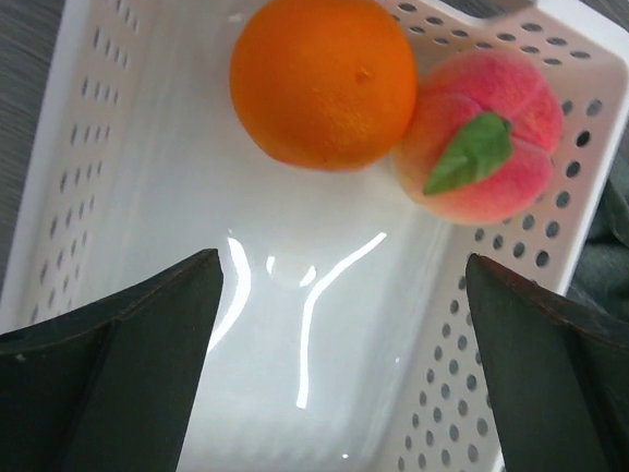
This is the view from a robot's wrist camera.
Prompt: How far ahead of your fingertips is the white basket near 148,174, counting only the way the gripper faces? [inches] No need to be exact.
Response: 2

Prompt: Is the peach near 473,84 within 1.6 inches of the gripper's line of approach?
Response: No.

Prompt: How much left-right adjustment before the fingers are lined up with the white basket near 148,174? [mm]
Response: 93 to the left

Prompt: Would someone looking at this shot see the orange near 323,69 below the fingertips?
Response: No.

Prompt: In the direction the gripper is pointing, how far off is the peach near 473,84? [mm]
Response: 77

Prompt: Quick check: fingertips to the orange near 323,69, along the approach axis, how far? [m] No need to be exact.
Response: 0.06

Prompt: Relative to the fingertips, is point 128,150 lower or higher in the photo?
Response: Higher.

